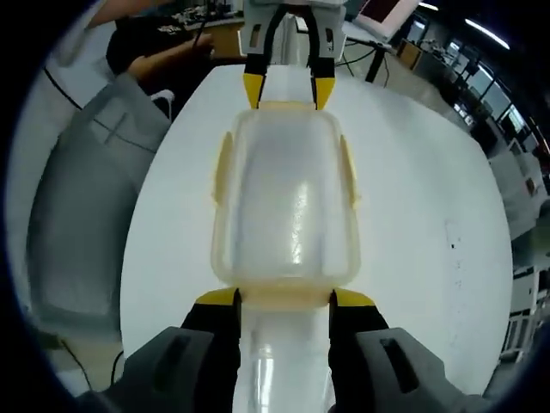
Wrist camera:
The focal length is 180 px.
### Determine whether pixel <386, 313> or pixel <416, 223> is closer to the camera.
pixel <386, 313>

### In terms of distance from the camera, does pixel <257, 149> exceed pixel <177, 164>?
No.

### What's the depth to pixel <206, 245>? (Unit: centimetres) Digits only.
21.9

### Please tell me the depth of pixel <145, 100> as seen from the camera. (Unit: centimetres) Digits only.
22.9

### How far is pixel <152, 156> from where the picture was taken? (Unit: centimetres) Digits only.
27.9

